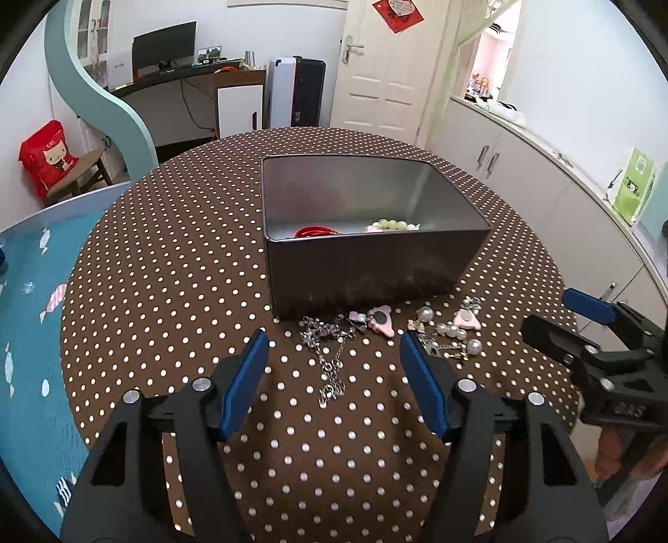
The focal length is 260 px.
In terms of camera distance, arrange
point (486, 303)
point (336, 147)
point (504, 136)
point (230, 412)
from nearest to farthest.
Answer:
point (230, 412), point (486, 303), point (336, 147), point (504, 136)

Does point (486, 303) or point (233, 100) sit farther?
point (233, 100)

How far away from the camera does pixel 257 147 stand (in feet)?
1.112

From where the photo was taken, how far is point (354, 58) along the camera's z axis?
148.9 cm

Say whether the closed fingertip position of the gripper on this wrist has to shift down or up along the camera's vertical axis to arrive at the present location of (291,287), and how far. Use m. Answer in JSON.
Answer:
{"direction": "up", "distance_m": 0.025}

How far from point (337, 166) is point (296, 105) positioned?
1.587 m

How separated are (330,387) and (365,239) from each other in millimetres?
85

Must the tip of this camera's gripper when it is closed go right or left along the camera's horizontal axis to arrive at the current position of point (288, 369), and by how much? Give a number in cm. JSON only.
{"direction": "left", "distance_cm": 2.7}

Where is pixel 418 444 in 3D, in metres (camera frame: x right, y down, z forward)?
(0.048, 0.101, 0.117)

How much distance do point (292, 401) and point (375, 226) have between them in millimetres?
160

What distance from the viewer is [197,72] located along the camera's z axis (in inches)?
40.80

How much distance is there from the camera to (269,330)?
157 mm

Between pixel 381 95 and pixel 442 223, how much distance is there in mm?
2147

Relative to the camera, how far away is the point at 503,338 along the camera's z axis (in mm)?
171

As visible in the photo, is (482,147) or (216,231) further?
(482,147)

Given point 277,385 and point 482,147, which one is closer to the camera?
point 277,385

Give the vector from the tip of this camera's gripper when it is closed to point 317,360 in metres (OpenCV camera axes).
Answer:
(-0.010, 0.020, 0.017)

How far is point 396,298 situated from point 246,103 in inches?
59.57

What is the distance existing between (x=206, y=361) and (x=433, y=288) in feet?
0.545

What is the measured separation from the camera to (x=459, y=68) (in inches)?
64.09

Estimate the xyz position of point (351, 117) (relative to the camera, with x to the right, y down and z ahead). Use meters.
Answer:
(0.150, -1.287, 1.902)

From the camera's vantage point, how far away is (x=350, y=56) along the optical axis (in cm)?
147.1

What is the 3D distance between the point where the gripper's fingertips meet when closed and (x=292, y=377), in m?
0.038

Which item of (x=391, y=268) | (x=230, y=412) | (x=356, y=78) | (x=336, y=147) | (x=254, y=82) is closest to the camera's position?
(x=230, y=412)

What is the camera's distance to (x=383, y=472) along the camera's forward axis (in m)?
0.105

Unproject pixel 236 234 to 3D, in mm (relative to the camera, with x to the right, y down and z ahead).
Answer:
(-84, -30, 210)

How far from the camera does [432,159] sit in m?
0.392
